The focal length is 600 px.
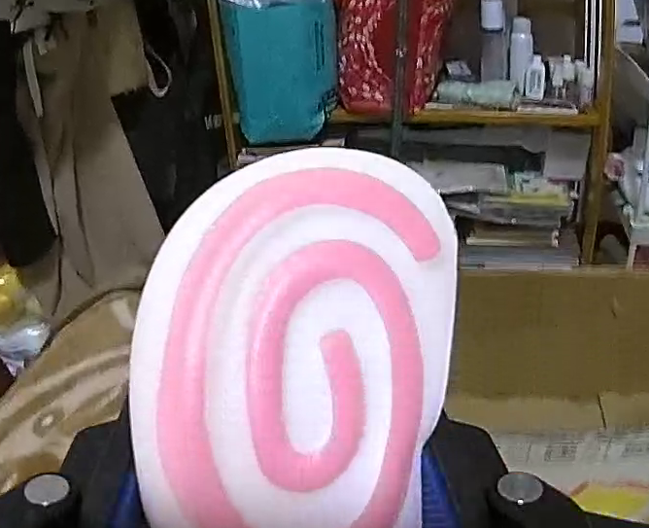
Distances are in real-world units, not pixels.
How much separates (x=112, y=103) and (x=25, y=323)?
18.34 inches

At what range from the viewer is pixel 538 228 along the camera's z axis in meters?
1.09

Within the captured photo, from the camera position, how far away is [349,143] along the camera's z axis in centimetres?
110.7

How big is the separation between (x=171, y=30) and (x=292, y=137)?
0.36m

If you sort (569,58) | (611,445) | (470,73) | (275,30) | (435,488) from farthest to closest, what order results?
1. (470,73)
2. (569,58)
3. (275,30)
4. (611,445)
5. (435,488)

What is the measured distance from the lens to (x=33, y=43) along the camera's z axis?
33.59 inches

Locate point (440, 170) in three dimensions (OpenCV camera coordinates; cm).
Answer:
(21.5, -17.0, 108.5)

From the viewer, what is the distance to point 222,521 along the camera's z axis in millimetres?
82

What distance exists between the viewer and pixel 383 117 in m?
1.00

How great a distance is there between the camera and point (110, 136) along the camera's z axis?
1001 millimetres

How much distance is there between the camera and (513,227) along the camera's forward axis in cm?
110.2

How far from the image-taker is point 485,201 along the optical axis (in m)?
1.07

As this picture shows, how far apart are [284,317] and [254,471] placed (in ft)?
0.08

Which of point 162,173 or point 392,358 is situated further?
point 162,173

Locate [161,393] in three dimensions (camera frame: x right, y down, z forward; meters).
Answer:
(-0.024, 0.019, 0.085)

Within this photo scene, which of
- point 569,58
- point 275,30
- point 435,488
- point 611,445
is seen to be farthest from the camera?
point 569,58

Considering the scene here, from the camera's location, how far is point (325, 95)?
997 millimetres

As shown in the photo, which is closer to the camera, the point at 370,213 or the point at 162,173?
the point at 370,213

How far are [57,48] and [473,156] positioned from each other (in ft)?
2.52

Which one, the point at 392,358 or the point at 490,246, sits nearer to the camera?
the point at 392,358

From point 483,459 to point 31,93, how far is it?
39.13 inches

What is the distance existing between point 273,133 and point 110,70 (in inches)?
12.42

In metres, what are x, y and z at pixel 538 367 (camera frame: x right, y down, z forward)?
(0.154, 0.075, 0.407)
